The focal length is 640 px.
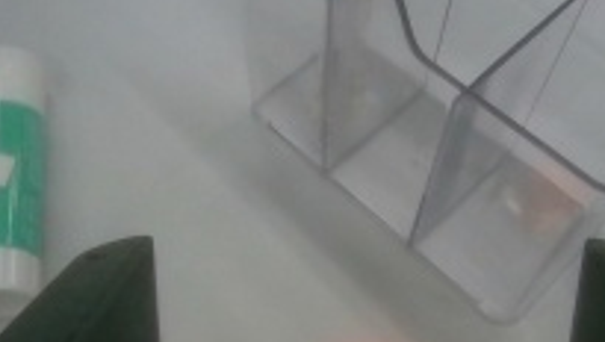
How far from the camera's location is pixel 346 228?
0.749 feet

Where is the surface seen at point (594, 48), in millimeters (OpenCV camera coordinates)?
(83, -35, 186)

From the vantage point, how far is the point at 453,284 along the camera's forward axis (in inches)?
8.51

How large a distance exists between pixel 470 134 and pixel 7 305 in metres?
0.15

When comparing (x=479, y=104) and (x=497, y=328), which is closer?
(x=479, y=104)

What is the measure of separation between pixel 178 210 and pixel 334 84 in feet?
0.26

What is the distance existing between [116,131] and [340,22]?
0.383 ft

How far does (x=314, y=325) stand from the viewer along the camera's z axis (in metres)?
0.21

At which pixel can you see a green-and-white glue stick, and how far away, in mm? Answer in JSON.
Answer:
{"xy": [1, 181], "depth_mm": 209}

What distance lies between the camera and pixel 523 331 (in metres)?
0.21

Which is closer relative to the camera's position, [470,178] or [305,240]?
[470,178]

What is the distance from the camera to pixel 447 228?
19.4cm

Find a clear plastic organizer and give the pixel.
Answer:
[509, 69]

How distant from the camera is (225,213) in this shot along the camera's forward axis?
0.23 metres

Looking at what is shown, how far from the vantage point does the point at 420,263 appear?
0.22 meters

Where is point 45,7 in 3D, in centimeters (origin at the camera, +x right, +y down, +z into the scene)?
(-11.1, -7.0, 28.5)

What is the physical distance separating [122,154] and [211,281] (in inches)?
2.49

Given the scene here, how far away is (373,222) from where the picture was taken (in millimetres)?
230

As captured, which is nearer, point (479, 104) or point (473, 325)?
point (479, 104)
